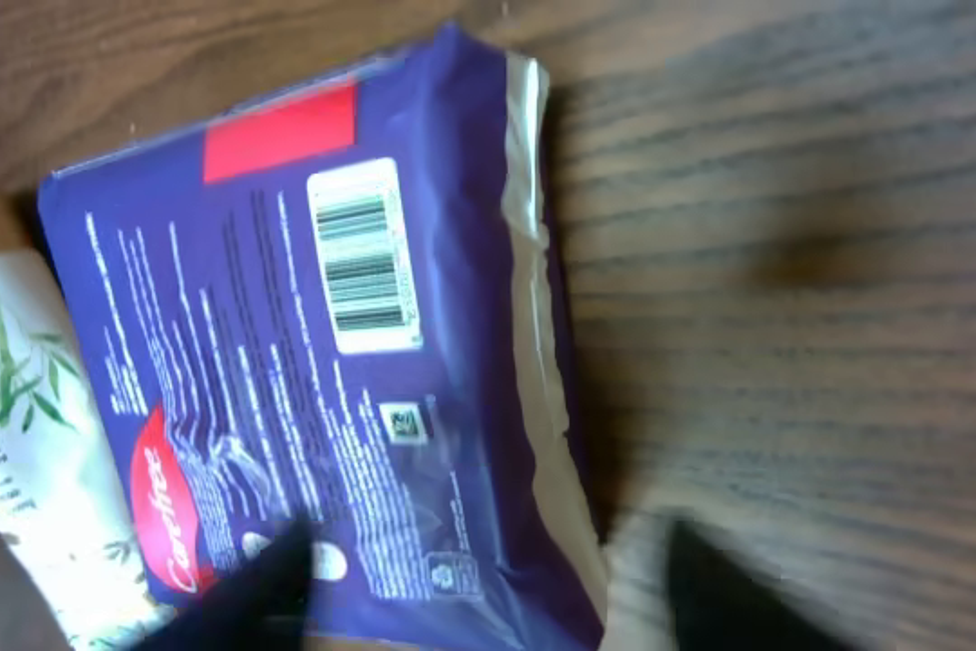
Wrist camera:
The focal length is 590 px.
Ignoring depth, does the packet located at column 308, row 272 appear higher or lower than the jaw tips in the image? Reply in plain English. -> In the image, the packet located at column 308, row 272 appears higher than the jaw tips.
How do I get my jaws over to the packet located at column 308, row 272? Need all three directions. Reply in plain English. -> To land the fingertips on the packet located at column 308, row 272, translate the gripper 3.3 cm left, 3.5 cm up and 2.9 cm forward.
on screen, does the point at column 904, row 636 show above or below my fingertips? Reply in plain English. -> The point at column 904, row 636 appears below the fingertips in the photo.
